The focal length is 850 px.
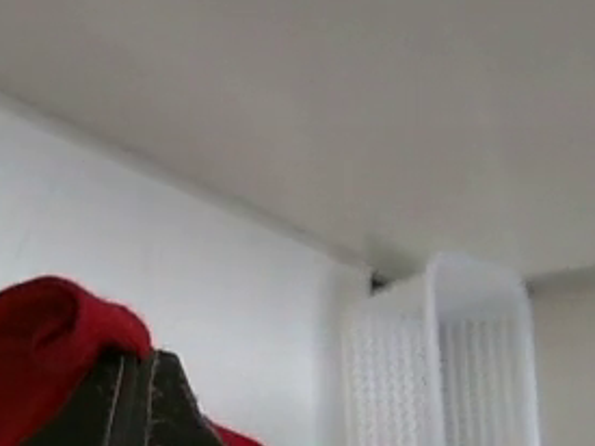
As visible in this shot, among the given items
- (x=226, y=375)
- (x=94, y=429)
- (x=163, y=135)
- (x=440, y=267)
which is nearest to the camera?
(x=94, y=429)

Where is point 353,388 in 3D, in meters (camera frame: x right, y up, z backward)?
(0.050, -0.153, -0.790)

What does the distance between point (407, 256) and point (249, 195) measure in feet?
0.722

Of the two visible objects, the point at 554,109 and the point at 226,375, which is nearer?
the point at 554,109

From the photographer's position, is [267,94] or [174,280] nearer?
[267,94]

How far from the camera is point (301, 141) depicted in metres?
0.581

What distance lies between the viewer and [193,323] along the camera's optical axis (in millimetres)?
618

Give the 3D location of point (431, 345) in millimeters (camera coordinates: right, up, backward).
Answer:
(113, -105, -747)

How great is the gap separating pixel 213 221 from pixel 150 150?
0.094 meters

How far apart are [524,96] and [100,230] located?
0.271 metres

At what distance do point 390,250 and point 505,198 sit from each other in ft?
0.523

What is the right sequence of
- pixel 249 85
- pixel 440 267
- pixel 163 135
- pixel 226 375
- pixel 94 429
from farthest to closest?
pixel 440 267 → pixel 226 375 → pixel 163 135 → pixel 249 85 → pixel 94 429

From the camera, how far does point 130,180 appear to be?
22.89 inches

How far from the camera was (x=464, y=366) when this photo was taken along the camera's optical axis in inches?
36.83

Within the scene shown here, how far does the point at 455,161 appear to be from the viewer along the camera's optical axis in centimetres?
61.5

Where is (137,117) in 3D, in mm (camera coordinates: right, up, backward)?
(-102, 67, -537)

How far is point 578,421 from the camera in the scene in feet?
2.950

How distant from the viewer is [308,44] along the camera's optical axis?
1.504 feet

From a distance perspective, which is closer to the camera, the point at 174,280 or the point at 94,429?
the point at 94,429

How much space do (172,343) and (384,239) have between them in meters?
0.265

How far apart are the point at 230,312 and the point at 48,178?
20.2 cm

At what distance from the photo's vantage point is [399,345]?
766 millimetres

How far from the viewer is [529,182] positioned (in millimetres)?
654
